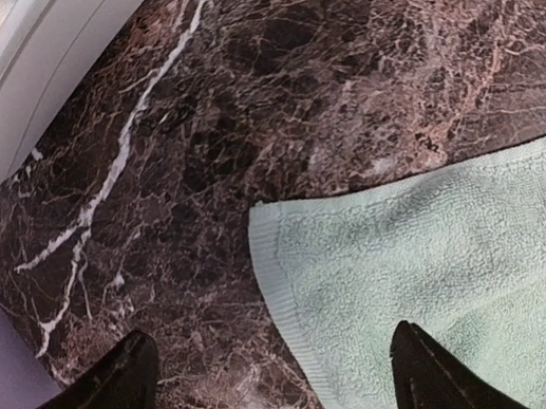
> Forward gap along the tool axis between gripper tips and the towel at 488,251, in cm?
4.7
> In the photo, does the towel at 488,251 appear to the left of the hand?
no
